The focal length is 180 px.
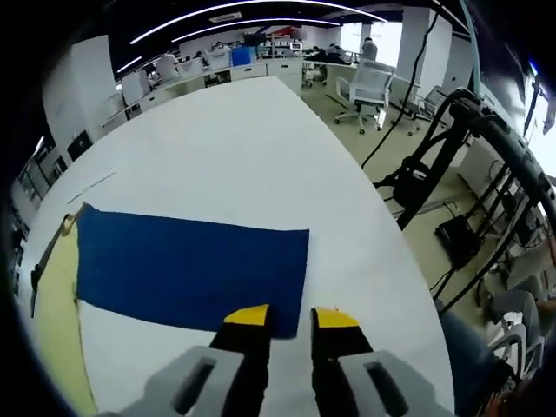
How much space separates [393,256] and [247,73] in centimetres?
213.9

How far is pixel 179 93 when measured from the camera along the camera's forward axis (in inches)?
64.64

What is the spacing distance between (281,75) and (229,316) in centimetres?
222.3

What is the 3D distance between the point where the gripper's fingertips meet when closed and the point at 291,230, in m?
0.057

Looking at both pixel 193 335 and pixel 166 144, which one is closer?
pixel 193 335

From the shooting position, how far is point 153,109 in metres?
0.545

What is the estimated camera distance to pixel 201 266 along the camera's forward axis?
0.453 ft

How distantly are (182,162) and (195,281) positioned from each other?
192mm

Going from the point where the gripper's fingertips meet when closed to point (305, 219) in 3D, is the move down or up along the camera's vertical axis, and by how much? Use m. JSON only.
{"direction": "up", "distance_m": 0.058}

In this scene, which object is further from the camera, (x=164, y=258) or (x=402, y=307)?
(x=164, y=258)

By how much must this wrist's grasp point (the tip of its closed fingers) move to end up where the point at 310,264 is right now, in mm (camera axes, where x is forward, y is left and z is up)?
(10, -7, 23)

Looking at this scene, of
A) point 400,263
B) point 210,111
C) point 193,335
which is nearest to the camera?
point 193,335

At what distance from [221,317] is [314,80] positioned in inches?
191.69

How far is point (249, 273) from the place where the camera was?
5.32 inches

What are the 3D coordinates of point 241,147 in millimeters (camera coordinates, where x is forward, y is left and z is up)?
(244, 65, 109)

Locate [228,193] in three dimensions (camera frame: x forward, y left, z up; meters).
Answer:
(0.187, 0.062, 0.031)

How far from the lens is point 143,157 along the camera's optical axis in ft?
0.871

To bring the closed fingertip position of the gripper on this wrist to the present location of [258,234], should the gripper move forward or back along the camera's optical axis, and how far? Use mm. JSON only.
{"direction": "forward", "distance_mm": 28}

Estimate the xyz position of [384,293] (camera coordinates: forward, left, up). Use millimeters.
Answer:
(120, -75, -55)

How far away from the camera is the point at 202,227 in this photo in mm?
162

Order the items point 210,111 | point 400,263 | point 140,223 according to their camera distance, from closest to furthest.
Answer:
point 400,263 < point 140,223 < point 210,111

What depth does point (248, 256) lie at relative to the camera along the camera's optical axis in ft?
0.470

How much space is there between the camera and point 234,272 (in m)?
0.135

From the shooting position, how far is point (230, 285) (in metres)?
0.129

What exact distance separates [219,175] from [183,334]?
177 millimetres

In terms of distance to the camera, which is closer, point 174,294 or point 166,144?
point 174,294

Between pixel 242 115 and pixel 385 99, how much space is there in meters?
1.994
